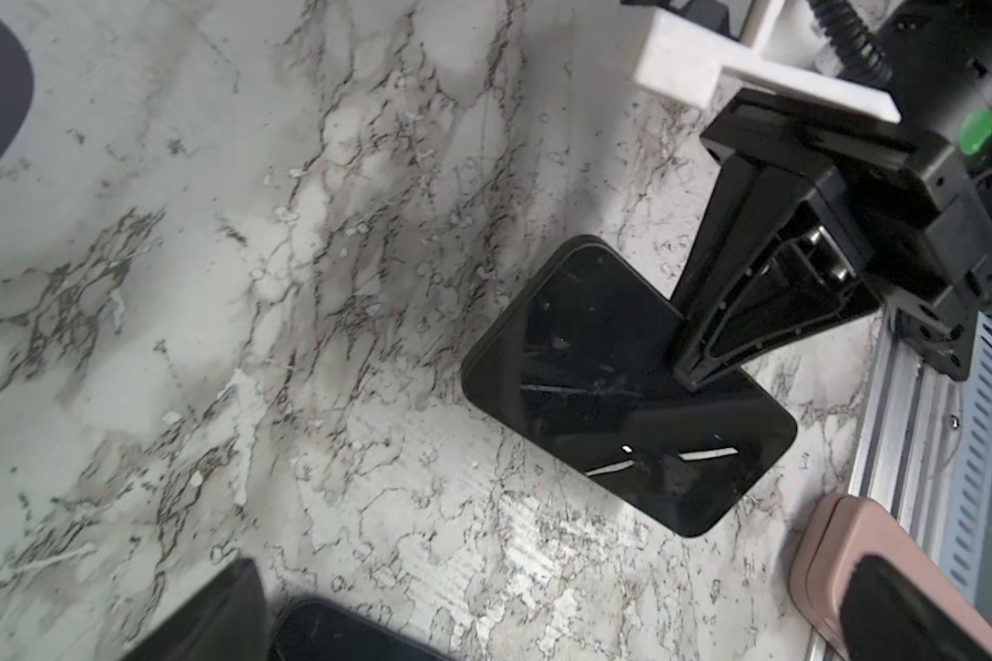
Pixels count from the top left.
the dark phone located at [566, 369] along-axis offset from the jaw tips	11.2 cm.
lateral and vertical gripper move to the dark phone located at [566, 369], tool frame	Right 0.7 cm, down 4.5 cm.
